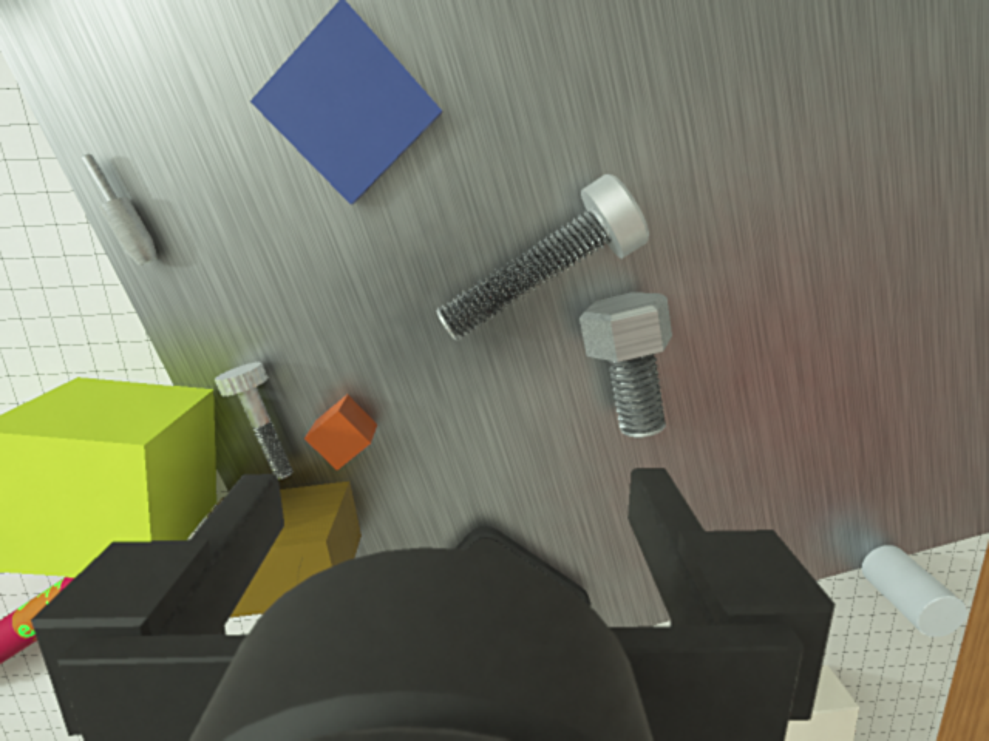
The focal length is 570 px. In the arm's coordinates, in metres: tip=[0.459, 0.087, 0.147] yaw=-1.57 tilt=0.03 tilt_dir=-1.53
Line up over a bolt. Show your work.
Bolt: at (631, 341)
Spot straight below the gripper: (459, 385)
Gap right in the image ≈ 0.066 m
Gap up in the image ≈ 0.027 m
Image right, in the arm's axes = (cos(yaw), sin(yaw)) = (cos(-1.57), sin(-1.57)) = (0.001, -1.000)
Image up, in the arm's axes = (-sin(yaw), cos(yaw)) = (1.000, 0.001)
Move = gap right × image right + gap up × image up = 0.066 × (0.001, -1.000) + 0.027 × (1.000, 0.001) = (0.027, -0.066) m
Goal = tip + move = (0.459, 0.087) + (0.027, -0.066) = (0.486, 0.021) m
Length of the move = √(0.027² + (-0.066)²) = 0.071 m
Already lined up (within 0.02 m)? 0.071 ≥ 0.02, so no
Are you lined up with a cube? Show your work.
Cube: at (342, 433)
Spot straight below the gripper: (459, 385)
Gap right in the image ≈ -0.049 m
Gap up in the image ≈ -0.013 m
Image right, in the arm's axes = (cos(yaw), sin(yaw)) = (cos(-1.57), sin(-1.57)) = (0.001, -1.000)
Image up, in the arm's axes = (-sin(yaw), cos(yaw)) = (1.000, 0.001)
Move = gap right × image right + gap up × image up = -0.049 × (0.001, -1.000) + (-0.013) × (1.000, 0.001) = (-0.013, 0.049) m
Goal = tip + move = (0.459, 0.087) + (-0.013, 0.049) = (0.446, 0.136) m
Length of the move = √((-0.013)² + 0.049²) = 0.051 m
Lined up (within 0.02 m)? 0.051 ≥ 0.02, so no
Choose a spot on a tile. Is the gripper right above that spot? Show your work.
Tile: at (346, 102)
Spot straight below the gripper: (459, 385)
Gap right in the image ≈ -0.039 m
Gap up in the image ≈ 0.114 m
Image right, in the arm's axes = (cos(yaw), sin(yaw)) = (cos(-1.57), sin(-1.57)) = (0.001, -1.000)
Image up, in the arm's axes = (-sin(yaw), cos(yaw)) = (1.000, 0.001)
Move = gap right × image right + gap up × image up = -0.039 × (0.001, -1.000) + 0.114 × (1.000, 0.001) = (0.114, 0.039) m
Goal = tip + move = (0.459, 0.087) + (0.114, 0.039) = (0.573, 0.126) m
Length of the move = √(0.114² + 0.039²) = 0.120 m
Lined up (within 0.02 m)? 0.120 ≥ 0.02, so no
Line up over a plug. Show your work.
Plug: at (122, 218)
Spot straight below the gripper: (459, 385)
Gap right in the image ≈ -0.125 m
Gap up in the image ≈ 0.073 m
Image right, in the arm's axes = (cos(yaw), sin(yaw)) = (cos(-1.57), sin(-1.57)) = (0.001, -1.000)
Image up, in the arm's axes = (-sin(yaw), cos(yaw)) = (1.000, 0.001)
Move = gap right × image right + gap up × image up = -0.125 × (0.001, -1.000) + 0.073 × (1.000, 0.001) = (0.073, 0.125) m
Goal = tip + move = (0.459, 0.087) + (0.073, 0.125) = (0.532, 0.212) m
Length of the move = √(0.073² + 0.125²) = 0.145 m
Already lined up (within 0.02 m)? 0.145 ≥ 0.02, so no
